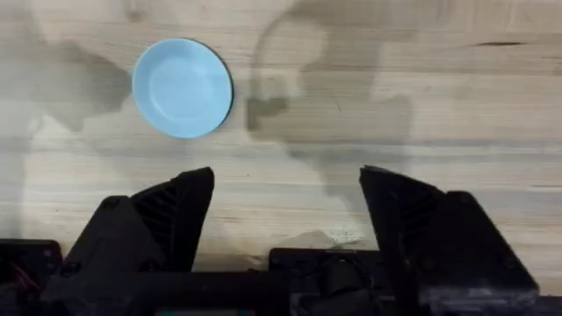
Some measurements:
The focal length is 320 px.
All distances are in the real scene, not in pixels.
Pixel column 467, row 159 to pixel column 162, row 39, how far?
391 mm

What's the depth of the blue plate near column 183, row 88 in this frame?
374 mm

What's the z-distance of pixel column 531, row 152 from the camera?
396 mm

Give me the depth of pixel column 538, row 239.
435 mm

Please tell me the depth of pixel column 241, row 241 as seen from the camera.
445 mm

